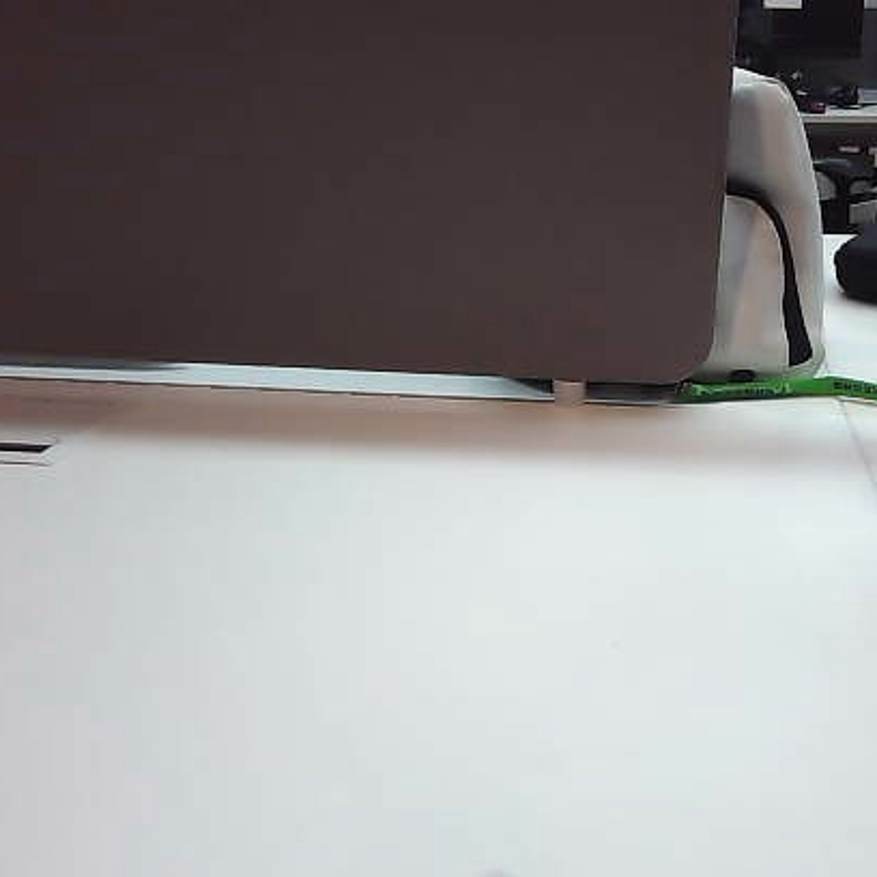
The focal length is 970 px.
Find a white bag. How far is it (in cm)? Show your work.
Pixel: (770, 269)
Edges: (755, 376), (795, 104)
Apparent size = √((795 - 755)² + (376 - 104)²) = 275 px
True size ≈ 19.5 cm
Depth = focal length · true size / apparent size = 970 · 19.5 / 275 = 68.8 cm
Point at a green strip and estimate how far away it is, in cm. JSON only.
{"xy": [852, 392], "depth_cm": 73.7}
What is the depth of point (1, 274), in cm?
69.5
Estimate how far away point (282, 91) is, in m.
0.622
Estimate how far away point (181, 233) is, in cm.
67.1
